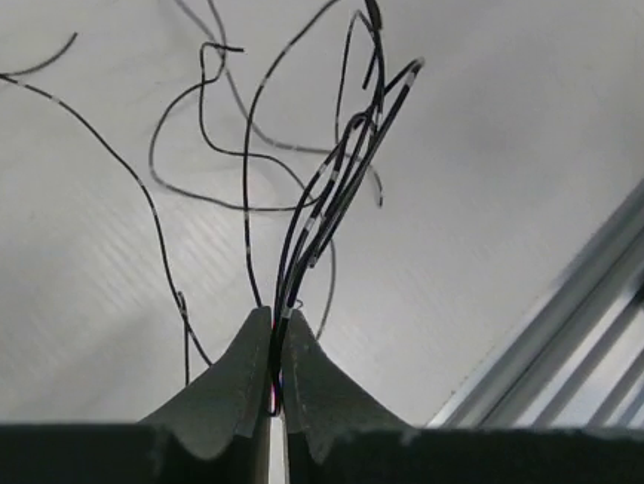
Input: The spot at pixel column 531, row 224 vs the spot at pixel column 319, row 58: is the first one farther from the camera?
Output: Yes
Input: How far from the camera would you say the spot at pixel column 618, row 204 is in millimeters?
Output: 394 millimetres
Input: what depth is the spot at pixel column 123, row 14 at
Answer in millimeters.
Output: 273 millimetres
Input: depth of the spot at pixel column 207, row 8
Answer in millimeters.
Output: 290 millimetres
